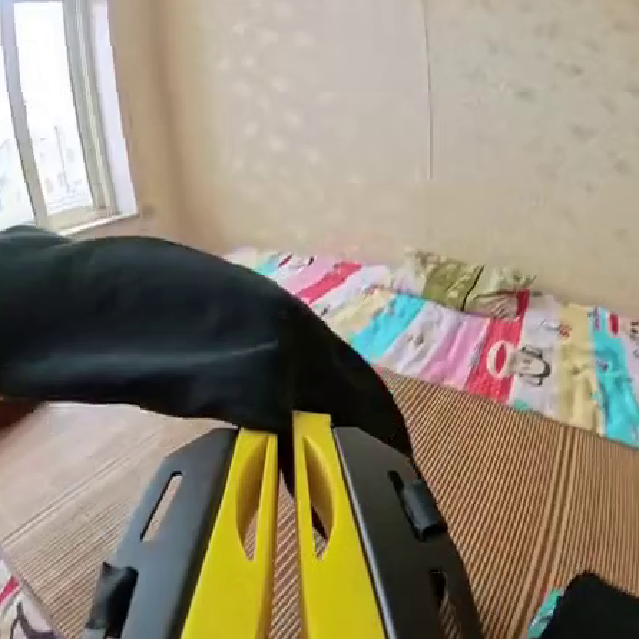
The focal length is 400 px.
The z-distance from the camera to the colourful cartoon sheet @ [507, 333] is 107 cm.
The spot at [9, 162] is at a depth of 141 cm.
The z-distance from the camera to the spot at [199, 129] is 184 cm.
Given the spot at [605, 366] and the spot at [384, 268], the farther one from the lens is the spot at [384, 268].
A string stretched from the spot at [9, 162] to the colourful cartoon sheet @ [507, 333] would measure 204 cm.
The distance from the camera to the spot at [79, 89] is 164 cm.
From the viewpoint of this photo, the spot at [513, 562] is 42 cm away.
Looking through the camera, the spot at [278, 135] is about 166 cm away.
